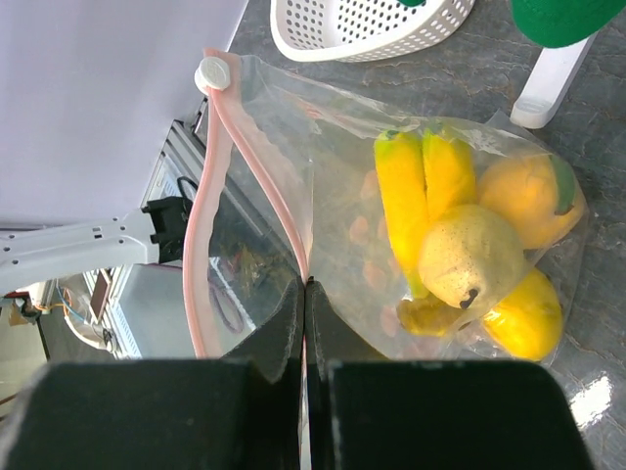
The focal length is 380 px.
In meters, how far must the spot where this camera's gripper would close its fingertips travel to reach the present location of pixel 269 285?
0.426

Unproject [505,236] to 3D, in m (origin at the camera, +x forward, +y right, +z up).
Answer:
(0.251, 0.128, 0.000)

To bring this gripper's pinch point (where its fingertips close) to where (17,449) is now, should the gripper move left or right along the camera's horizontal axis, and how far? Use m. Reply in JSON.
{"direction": "left", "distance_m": 0.021}

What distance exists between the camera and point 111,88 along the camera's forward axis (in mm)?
661

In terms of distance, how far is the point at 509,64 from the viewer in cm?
35.9

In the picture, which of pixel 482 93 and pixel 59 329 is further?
pixel 59 329

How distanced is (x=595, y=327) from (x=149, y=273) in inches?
30.72

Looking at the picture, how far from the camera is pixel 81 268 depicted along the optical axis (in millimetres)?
487

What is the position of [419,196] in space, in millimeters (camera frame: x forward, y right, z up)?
(265, 75, 28)

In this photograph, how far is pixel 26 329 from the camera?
3546 millimetres

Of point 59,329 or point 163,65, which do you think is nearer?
point 163,65

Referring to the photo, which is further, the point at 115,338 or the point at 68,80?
the point at 115,338

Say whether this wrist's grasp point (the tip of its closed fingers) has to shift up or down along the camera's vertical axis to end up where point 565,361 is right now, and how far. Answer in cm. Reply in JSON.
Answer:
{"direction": "down", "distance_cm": 8.8}

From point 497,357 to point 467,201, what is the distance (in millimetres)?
174

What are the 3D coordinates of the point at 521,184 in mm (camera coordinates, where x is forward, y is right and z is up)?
(278, 154, 38)

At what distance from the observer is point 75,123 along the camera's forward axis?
66.3 cm

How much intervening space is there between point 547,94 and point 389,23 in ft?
0.677

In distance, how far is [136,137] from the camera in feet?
2.458

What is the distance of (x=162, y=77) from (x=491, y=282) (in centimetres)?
68.4

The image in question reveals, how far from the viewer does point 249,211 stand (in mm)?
602

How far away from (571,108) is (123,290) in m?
0.923

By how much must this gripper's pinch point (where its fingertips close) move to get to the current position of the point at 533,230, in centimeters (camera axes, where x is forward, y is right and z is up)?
(13.0, 16.5, 2.5)

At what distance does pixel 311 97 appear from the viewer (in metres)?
0.515

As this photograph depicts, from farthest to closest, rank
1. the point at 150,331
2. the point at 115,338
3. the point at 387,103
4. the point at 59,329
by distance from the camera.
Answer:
the point at 59,329
the point at 115,338
the point at 150,331
the point at 387,103

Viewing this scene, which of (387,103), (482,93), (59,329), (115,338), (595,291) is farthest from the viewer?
(59,329)

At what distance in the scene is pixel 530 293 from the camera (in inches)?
11.61

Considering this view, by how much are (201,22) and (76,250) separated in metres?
0.460
